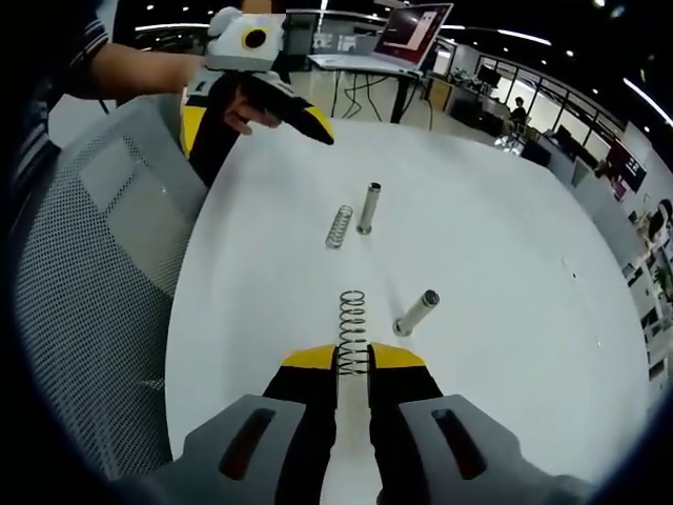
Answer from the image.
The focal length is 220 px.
the spring @ (x=351, y=317) camera range (mm):
179
the point at (x=410, y=178) distance from viewpoint (mm):
331
measured depth of the point at (x=507, y=398) (mm):
133
